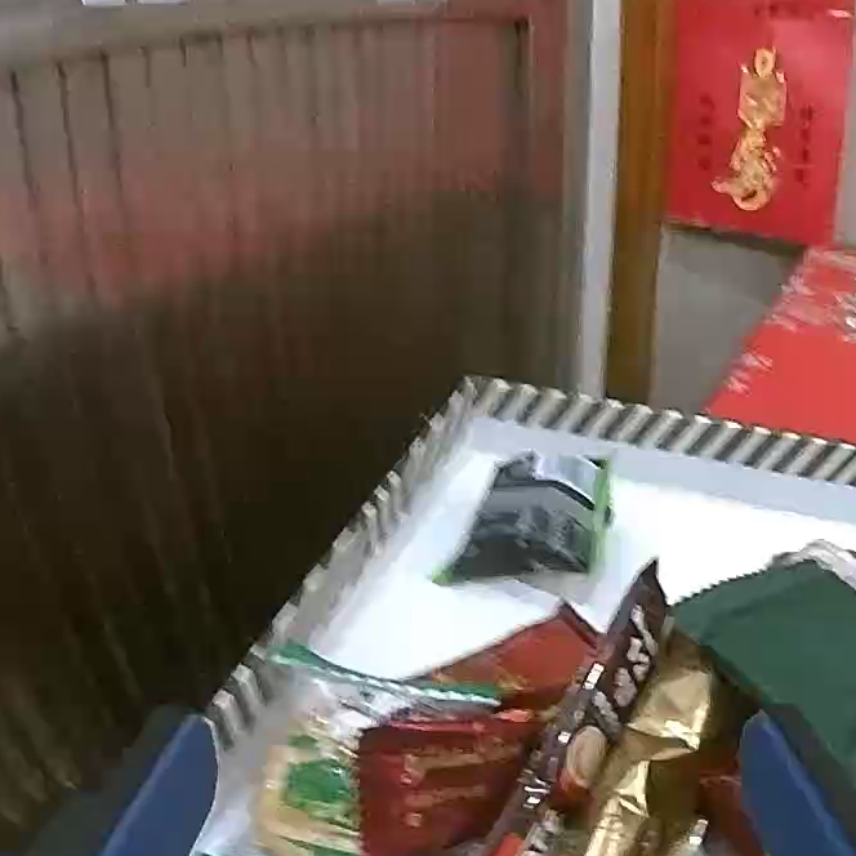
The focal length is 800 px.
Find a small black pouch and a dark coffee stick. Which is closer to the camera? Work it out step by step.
Small black pouch: pixel (535, 533), depth ≈ 27.6 cm
Dark coffee stick: pixel (515, 836), depth ≈ 17.0 cm
Comparison: 17.0 < 27.6
Closer: dark coffee stick
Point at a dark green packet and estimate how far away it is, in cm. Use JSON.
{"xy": [848, 686], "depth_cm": 17.3}
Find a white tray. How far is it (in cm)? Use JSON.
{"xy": [719, 435], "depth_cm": 32.1}
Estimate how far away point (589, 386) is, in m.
0.823
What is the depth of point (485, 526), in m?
0.285
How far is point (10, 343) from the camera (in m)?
0.277
